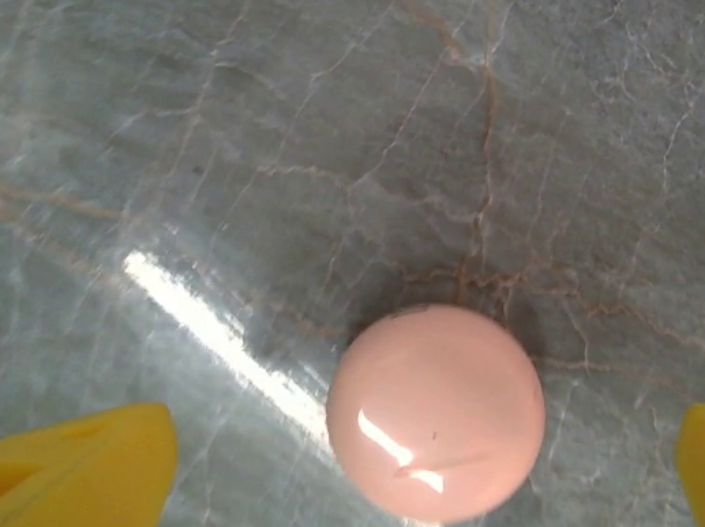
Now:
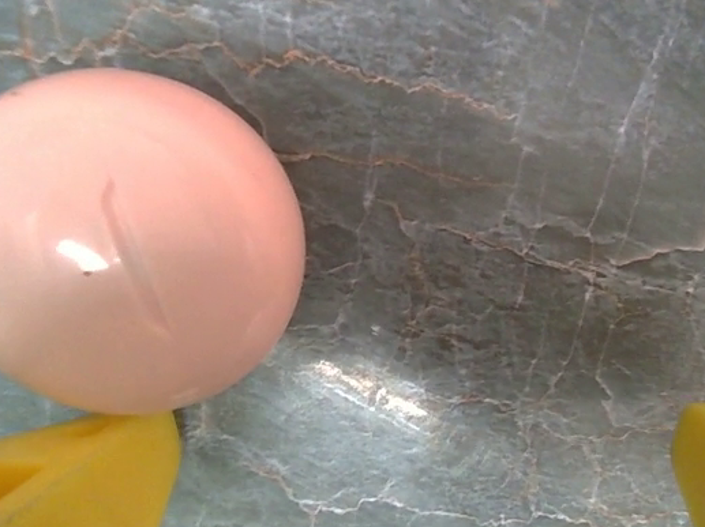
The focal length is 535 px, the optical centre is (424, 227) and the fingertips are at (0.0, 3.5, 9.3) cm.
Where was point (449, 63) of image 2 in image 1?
out of view
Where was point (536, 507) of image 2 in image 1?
out of view
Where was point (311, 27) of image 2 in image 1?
[634, 294]
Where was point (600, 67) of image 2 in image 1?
out of view
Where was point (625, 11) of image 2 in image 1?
out of view
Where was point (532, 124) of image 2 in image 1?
out of view
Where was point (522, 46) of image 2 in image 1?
out of view
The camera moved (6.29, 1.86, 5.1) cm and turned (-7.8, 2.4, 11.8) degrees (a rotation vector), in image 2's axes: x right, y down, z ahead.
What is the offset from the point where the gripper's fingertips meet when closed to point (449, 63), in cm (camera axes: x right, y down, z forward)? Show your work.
Same point in image 1: out of view, so can't triangulate
Depth ≈ 8.2 cm
Right of the camera = (x - centre x) × depth / focal length = (449 - 424) × 8.2 / 535 = 0.4 cm
Down from the camera = (y - centre y) × depth / focal length = (63 - 227) × 8.2 / 535 = -2.5 cm
From the fingertips = (right, down, depth) - fingertips = (0.4, -2.5, 8.2) - (0.0, 3.5, 9.3) = (0.4, -6.0, -1.1) cm
Between the fingers? no
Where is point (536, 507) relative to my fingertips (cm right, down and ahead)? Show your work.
Same point in image 1: out of view, so can't triangulate
Depth ≈ 10.6 cm
Right of the camera = (x - centre x) × depth / focal length = (536 - 424) × 10.6 / 535 = 2.2 cm
Down from the camera = (y - centre y) × depth / focal length = (507 - 227) × 10.6 / 535 = 5.5 cm
From the fingertips = (right, down, depth) - fingertips = (2.2, 5.5, 10.6) - (0.0, 3.5, 9.3) = (2.2, 2.0, 1.3) cm
Between the fingers? no
